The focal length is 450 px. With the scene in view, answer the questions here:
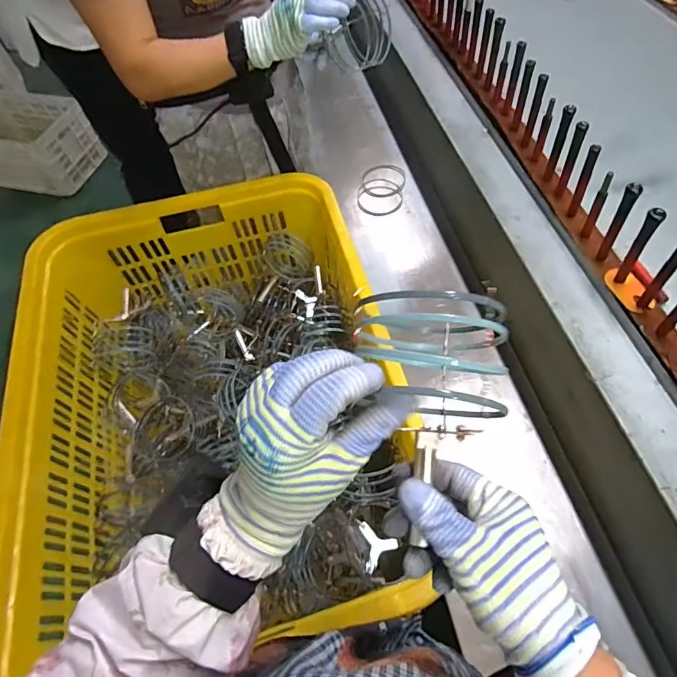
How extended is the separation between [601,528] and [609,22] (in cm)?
121.0

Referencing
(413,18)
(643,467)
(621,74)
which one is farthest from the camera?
(413,18)

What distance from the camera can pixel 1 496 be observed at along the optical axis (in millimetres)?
646

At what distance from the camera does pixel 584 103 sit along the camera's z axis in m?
1.024

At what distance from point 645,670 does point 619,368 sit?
1.268 feet

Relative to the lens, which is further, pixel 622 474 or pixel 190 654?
pixel 622 474

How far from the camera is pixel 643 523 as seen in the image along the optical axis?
1.890 ft

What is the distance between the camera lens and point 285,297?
101.9 centimetres

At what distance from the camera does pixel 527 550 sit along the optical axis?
275 mm

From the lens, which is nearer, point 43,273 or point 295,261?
point 43,273

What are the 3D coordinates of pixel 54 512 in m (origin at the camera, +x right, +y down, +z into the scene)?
(-0.415, 0.254, 0.714)

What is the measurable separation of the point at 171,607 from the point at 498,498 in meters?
0.220

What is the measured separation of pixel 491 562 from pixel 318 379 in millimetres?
153

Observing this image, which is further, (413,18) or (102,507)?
(413,18)

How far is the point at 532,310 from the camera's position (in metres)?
0.720

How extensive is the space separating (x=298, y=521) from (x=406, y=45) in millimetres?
1210

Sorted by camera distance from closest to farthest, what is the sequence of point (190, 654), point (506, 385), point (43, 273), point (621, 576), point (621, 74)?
point (190, 654), point (621, 576), point (506, 385), point (43, 273), point (621, 74)

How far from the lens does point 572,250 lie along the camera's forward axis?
0.729m

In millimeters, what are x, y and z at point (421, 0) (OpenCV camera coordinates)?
(220, -894, 1141)

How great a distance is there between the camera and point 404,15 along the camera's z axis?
119.3 centimetres

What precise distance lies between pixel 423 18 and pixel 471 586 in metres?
1.331

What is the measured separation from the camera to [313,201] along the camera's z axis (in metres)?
0.974

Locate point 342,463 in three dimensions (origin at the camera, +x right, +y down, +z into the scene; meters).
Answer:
(0.004, 0.082, 0.300)
